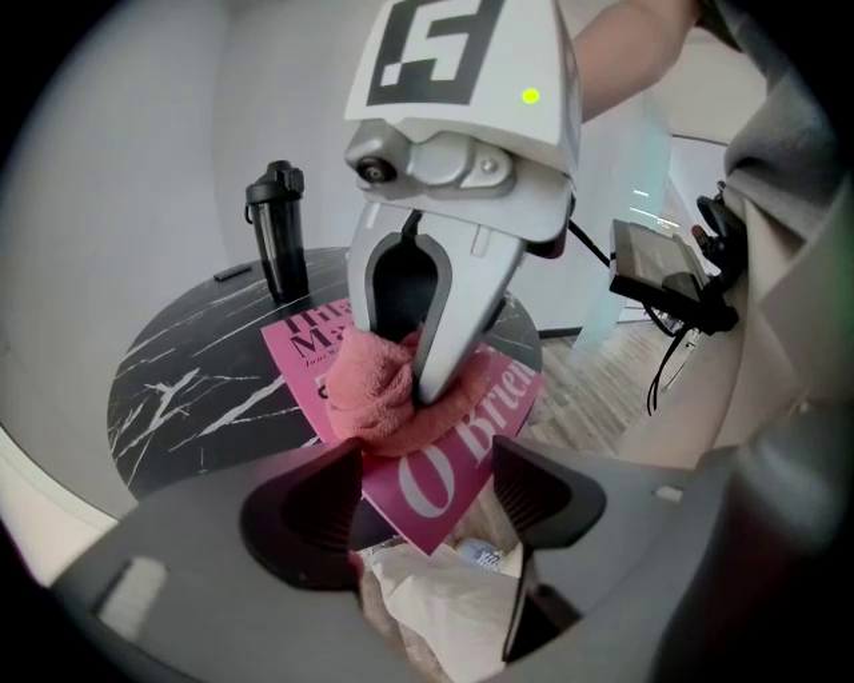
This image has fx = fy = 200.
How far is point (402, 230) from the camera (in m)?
0.095
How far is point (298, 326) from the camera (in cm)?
19.4
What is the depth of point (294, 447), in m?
0.122
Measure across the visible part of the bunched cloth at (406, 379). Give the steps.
Real size ≈ 7.3 cm
Endpoints: (400, 455), (410, 334)
Size in the image = √((410 - 400)² + (455 - 334)²) = 121 px
